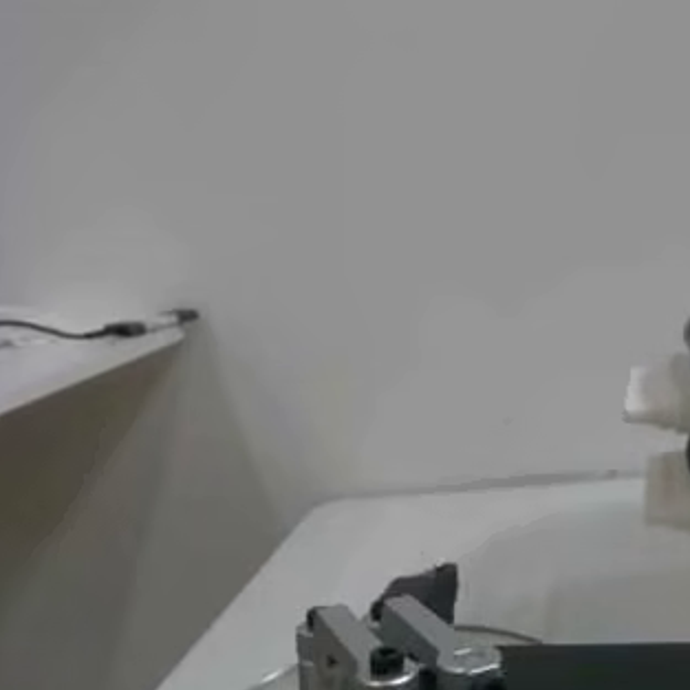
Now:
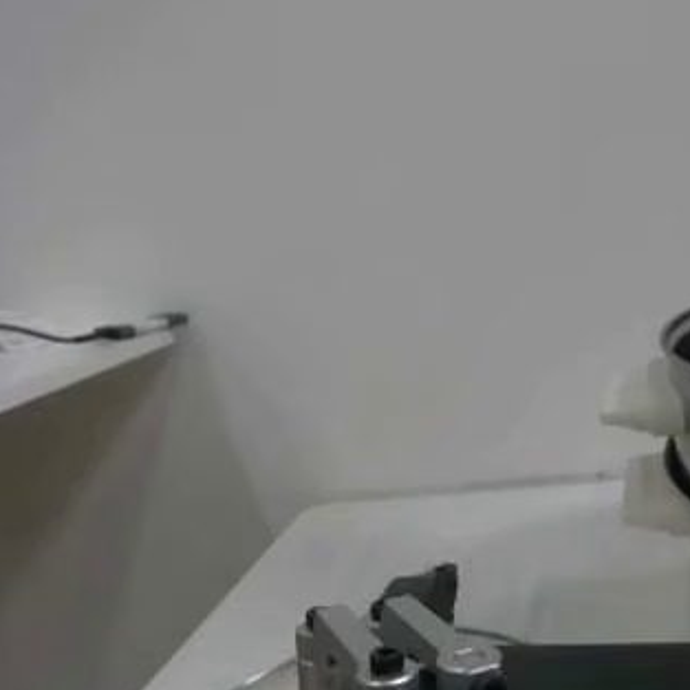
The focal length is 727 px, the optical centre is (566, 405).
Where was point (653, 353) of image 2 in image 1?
[676, 349]
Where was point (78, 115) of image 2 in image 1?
[88, 110]
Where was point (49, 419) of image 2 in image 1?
[59, 416]
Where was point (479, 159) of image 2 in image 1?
[493, 154]
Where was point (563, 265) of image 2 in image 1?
[577, 261]
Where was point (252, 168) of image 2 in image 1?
[263, 163]
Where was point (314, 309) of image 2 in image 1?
[325, 305]
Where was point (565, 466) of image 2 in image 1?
[578, 463]
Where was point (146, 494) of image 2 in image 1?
[156, 492]
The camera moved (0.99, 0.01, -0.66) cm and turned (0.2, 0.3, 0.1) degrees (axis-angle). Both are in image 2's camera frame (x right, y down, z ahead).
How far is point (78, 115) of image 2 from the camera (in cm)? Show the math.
In image 1: (88, 110)
Lens distortion: too large to triangulate
Depth by eye ≈ 69.7 cm
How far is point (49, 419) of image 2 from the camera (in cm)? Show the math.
In image 1: (59, 416)
Lens distortion: too large to triangulate
Depth by eye ≈ 79.5 cm
